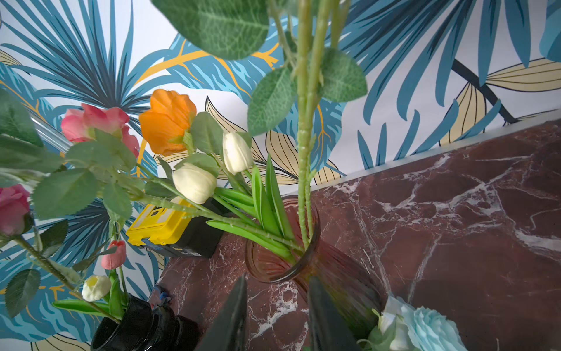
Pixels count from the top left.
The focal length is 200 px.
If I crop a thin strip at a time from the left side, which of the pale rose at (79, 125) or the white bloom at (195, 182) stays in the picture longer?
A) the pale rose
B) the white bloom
B)
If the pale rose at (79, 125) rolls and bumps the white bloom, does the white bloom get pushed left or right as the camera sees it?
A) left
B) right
B)
